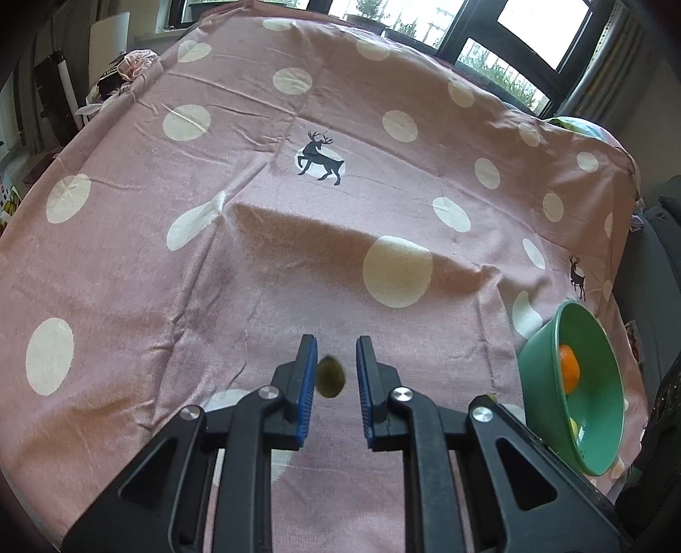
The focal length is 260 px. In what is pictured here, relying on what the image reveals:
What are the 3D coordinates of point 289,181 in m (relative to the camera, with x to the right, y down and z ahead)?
(-0.056, -0.105, 0.267)

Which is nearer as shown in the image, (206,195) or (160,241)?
(160,241)

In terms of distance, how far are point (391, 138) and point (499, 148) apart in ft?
0.850

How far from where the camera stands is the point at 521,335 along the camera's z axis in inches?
9.52

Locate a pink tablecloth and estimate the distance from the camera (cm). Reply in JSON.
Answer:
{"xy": [256, 238], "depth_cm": 20.0}

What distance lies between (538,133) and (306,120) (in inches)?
20.90

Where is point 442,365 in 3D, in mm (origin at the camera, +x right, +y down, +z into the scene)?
(82, 71, 194)

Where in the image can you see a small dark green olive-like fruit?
(331,377)

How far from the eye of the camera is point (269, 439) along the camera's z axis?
0.214 feet

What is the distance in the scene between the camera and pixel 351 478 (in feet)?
0.441

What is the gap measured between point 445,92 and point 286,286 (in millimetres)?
482

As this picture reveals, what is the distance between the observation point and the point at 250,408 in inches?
2.71

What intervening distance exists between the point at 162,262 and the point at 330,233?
0.142 meters

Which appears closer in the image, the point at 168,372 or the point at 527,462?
the point at 527,462

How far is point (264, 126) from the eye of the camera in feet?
0.998

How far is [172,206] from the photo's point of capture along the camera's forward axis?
211 mm

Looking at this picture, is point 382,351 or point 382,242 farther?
point 382,242

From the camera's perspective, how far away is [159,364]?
11.6cm

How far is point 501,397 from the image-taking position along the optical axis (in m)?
0.170
